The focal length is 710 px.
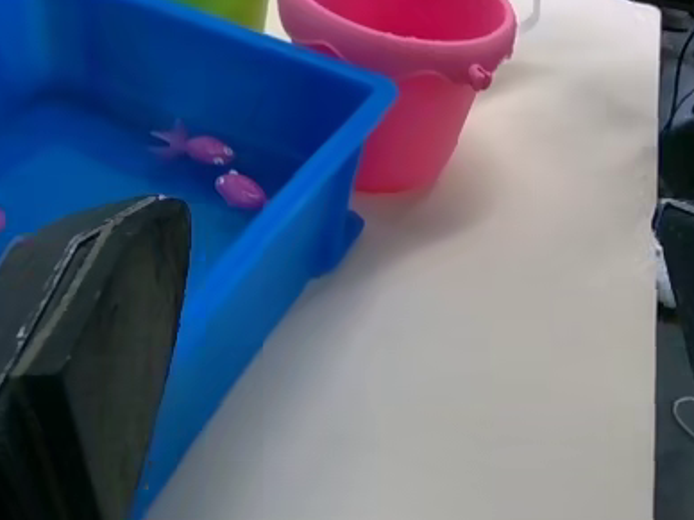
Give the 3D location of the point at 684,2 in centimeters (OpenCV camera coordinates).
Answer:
(21.0, -16.1, 42.5)

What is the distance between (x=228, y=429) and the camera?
0.237 metres

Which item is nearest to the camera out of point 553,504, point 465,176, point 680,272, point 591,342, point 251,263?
point 680,272

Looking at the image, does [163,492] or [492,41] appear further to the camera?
[492,41]

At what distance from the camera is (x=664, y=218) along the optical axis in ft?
0.319

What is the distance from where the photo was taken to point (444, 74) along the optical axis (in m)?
0.293

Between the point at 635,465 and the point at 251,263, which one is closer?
the point at 251,263

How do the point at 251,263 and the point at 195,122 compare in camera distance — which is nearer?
the point at 251,263

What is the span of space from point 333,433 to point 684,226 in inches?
6.87

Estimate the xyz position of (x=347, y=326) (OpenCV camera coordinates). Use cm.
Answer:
(0.0, 2.7, 28.3)

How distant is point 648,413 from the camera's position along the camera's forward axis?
0.899ft

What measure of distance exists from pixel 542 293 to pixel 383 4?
0.578 feet

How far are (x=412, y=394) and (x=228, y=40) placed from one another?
16.4 centimetres

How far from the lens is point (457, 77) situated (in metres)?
0.296

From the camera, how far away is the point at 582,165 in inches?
15.58

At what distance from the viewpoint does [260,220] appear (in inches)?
8.25

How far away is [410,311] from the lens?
295 millimetres

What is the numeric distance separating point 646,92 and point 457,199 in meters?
0.171

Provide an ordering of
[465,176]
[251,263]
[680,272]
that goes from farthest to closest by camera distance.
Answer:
[465,176] → [251,263] → [680,272]

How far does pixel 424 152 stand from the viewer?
331 mm

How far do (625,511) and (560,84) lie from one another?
0.927ft

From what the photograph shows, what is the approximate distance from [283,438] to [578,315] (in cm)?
14.9

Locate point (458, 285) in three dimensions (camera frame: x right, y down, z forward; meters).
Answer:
(0.050, 0.011, 0.312)
